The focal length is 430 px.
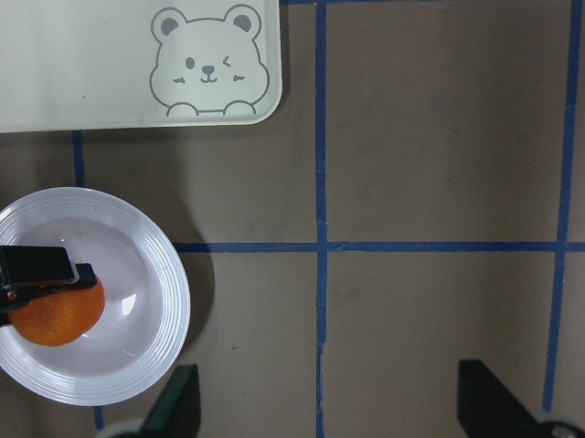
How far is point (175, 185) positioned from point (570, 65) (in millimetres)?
397

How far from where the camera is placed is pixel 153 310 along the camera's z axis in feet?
1.415

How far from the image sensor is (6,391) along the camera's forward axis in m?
0.475

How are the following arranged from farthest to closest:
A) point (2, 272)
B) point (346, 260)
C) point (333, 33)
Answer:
point (346, 260), point (333, 33), point (2, 272)

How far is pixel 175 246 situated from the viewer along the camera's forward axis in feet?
1.440

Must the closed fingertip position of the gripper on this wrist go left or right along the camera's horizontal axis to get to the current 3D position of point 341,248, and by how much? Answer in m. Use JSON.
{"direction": "right", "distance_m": 0.036}

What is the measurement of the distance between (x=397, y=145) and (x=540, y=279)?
201 millimetres

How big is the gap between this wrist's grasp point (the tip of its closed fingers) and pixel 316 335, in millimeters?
296

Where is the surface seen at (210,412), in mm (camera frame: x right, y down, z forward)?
(-92, 214, 467)

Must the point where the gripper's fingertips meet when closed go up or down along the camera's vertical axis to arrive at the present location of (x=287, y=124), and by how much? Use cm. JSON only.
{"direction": "up", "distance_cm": 15.0}

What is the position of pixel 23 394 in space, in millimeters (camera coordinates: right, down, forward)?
(-305, 198, 474)

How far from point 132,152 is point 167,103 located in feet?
0.202

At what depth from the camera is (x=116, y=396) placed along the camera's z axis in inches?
17.27

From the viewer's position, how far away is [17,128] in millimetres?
422

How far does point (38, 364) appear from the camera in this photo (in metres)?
0.436

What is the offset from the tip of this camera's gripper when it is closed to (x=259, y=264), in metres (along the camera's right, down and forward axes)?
(-0.048, -0.011, 0.278)

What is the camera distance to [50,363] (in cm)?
43.8

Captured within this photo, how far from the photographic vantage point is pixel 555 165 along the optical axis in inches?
16.20

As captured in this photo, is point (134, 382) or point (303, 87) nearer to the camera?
point (303, 87)

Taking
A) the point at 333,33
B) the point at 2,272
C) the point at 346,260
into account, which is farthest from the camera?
the point at 346,260

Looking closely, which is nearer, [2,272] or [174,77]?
[2,272]

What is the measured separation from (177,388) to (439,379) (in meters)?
0.392

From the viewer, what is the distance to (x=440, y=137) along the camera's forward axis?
0.412 metres

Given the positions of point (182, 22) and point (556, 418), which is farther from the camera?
point (556, 418)

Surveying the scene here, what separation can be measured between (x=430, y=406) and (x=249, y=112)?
0.362 metres

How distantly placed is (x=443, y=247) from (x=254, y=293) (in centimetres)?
19.9

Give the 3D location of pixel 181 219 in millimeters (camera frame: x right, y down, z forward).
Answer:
(-115, 0, 434)
